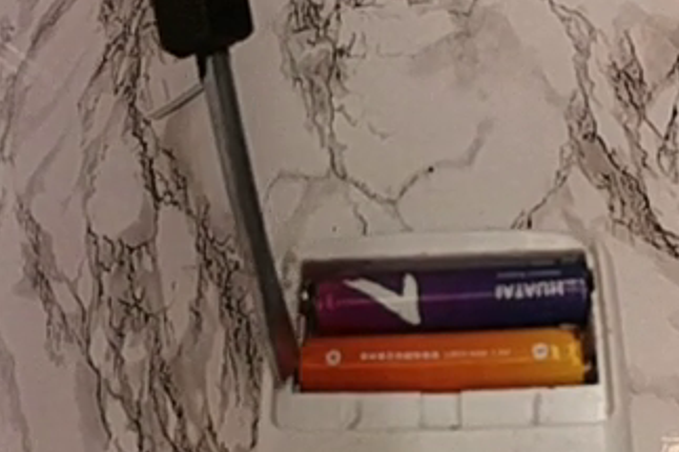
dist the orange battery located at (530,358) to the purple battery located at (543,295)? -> 1.0 cm
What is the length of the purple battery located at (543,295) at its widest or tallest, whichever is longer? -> 4.3 cm
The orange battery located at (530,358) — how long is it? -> 4.2 cm
